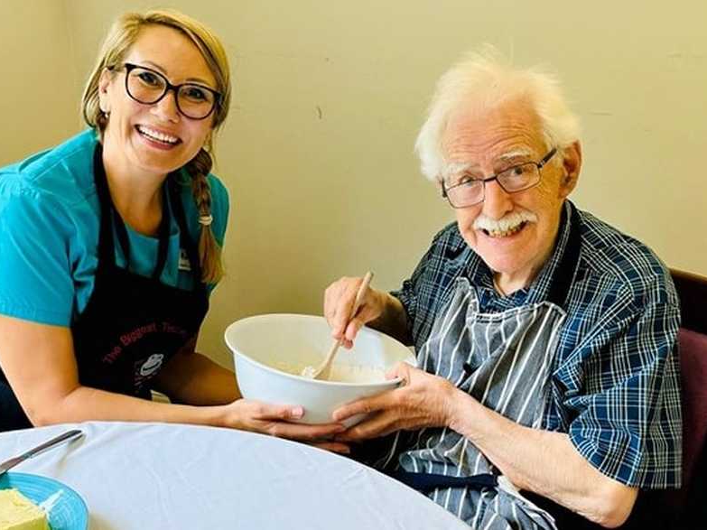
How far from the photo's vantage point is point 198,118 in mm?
1296

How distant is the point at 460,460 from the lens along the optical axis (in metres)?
1.21

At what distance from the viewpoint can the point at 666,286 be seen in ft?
3.59

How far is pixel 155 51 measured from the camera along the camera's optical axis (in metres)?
1.23

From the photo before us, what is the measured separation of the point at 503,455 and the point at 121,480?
56cm

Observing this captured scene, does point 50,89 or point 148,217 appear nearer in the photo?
point 148,217

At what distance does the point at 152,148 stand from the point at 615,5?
3.43 feet

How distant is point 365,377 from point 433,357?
0.54 ft

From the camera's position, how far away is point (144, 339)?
1.35 meters

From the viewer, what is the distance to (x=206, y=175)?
149cm

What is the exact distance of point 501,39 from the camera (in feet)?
5.58

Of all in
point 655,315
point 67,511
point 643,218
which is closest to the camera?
point 67,511

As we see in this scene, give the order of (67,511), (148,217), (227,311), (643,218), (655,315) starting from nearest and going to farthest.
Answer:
(67,511) → (655,315) → (148,217) → (643,218) → (227,311)

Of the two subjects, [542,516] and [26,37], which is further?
[26,37]

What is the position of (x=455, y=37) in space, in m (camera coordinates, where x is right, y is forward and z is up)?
(0.24, 1.72, 0.53)

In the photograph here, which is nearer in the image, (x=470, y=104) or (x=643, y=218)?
(x=470, y=104)

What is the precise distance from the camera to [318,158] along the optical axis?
191cm

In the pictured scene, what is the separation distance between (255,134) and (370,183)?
13.3 inches

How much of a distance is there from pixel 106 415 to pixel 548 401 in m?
0.71

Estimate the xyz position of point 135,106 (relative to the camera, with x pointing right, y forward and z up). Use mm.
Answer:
(-371, 1248, 271)

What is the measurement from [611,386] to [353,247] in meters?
0.99

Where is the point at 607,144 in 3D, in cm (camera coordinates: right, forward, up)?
(58, 171, 28)

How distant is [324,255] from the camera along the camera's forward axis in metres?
1.99
